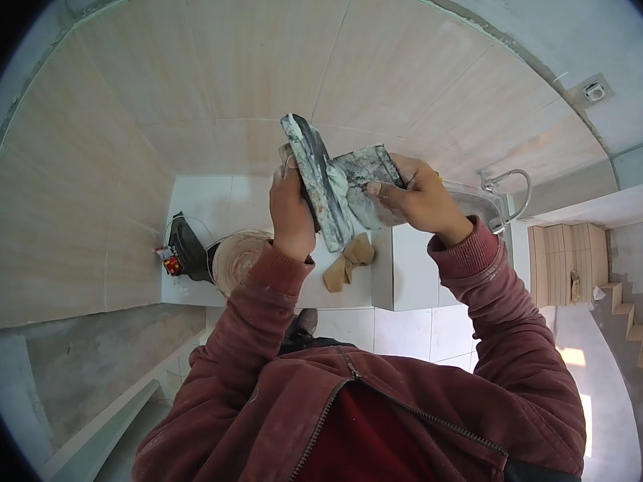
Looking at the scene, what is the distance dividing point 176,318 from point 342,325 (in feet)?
3.550

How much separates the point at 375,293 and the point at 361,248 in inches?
7.28

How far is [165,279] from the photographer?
806 millimetres

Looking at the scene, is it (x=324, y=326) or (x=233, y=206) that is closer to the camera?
(x=233, y=206)

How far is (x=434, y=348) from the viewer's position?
1774 mm

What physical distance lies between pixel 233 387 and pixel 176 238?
72.7cm

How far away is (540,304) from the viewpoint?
1580 millimetres

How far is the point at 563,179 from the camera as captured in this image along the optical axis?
66.9cm

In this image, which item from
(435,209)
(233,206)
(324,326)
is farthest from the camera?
(324,326)

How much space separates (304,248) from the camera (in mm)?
275

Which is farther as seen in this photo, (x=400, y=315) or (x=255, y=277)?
(x=400, y=315)

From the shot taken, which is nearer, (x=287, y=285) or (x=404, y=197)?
(x=404, y=197)

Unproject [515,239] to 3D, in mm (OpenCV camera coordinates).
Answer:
(942, -14, 932)

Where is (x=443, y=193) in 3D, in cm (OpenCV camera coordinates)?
(12.6, -5.1, 23.1)

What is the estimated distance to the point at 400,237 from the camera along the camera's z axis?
0.777 meters

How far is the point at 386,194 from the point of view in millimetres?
257

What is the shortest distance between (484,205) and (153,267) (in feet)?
4.765

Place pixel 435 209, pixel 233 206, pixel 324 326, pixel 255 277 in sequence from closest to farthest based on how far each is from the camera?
pixel 435 209
pixel 255 277
pixel 233 206
pixel 324 326

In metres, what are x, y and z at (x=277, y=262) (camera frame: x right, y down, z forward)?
(-0.048, 0.024, 0.269)

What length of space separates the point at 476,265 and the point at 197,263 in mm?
808

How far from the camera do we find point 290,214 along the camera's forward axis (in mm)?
259

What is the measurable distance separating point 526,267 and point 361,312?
3.596 ft

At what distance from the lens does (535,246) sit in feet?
5.376
